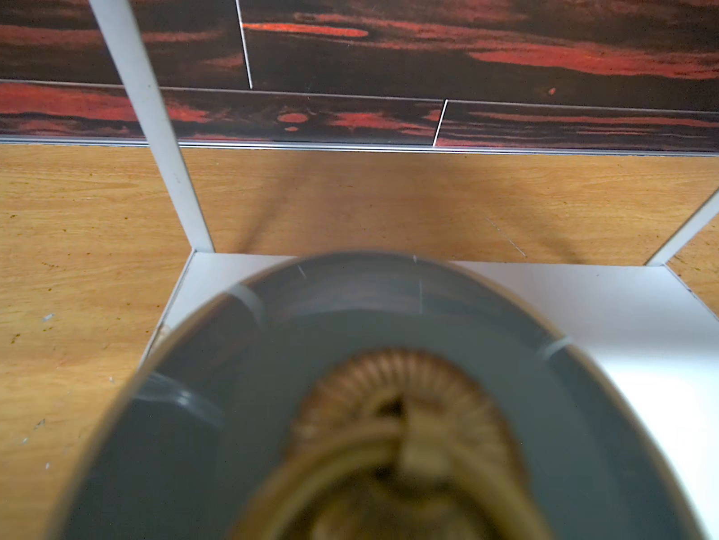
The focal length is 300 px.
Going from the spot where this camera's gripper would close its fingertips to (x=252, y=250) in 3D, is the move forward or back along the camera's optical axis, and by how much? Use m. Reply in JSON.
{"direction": "forward", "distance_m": 0.121}

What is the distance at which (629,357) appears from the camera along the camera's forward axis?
139mm

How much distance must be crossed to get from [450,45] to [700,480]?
35.3 cm

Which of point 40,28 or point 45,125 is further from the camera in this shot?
point 45,125

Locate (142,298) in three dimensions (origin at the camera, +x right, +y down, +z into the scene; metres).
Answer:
(-0.133, 0.016, 0.184)

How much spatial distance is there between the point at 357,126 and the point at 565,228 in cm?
23.9

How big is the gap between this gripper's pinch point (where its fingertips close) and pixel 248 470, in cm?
3.8

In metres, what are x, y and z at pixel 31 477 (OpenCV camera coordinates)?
(-0.134, 0.079, 0.122)

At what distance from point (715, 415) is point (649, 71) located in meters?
0.411

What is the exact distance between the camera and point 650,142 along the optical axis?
43.1cm

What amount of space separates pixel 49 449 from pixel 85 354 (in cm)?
4.4

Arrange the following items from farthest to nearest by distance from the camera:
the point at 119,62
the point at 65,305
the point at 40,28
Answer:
the point at 40,28 > the point at 65,305 > the point at 119,62

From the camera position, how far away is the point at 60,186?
0.248 metres

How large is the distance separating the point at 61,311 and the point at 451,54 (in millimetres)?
384

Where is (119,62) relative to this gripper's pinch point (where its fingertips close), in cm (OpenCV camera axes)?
(-7.8, -11.4, 0.4)

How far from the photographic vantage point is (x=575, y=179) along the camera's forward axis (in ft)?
1.084

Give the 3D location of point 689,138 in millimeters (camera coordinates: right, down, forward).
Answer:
(470, -175, 434)

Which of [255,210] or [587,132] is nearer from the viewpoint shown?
[255,210]

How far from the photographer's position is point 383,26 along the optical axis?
0.962 feet

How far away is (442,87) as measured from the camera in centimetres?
34.0

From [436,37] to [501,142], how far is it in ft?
0.512

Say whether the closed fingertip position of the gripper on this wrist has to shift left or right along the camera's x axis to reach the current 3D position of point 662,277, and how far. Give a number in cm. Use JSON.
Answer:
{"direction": "right", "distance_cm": 18.3}

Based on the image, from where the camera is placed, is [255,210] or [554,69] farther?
[554,69]

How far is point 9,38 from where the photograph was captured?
0.861 ft

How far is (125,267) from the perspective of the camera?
0.652ft

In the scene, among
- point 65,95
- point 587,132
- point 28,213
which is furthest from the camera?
point 587,132

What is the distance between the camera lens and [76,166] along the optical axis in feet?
0.873
